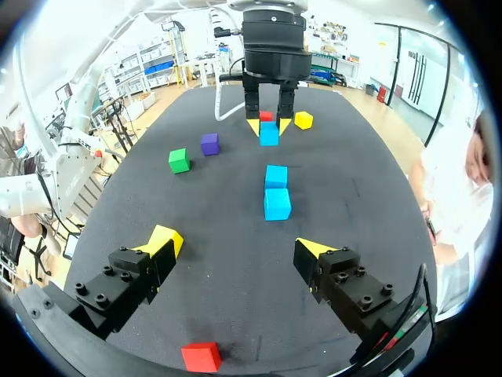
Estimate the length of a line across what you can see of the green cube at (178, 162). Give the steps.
Actual span ~ 3.9 cm
Edges: (176, 150), (181, 172)
Span in the image = sqrt((181 - 176)**2 + (172 - 150)**2) = 23 px
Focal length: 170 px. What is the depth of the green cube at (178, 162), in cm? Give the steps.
Depth = focal length * actual span / span in the image = 170 * 3.9 / 23 = 28.8 cm
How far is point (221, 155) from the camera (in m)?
0.304
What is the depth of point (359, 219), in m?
0.196
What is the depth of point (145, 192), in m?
0.258
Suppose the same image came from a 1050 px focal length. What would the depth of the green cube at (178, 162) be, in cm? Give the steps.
Depth = focal length * actual span / span in the image = 1050 * 3.9 / 23 = 178.0 cm
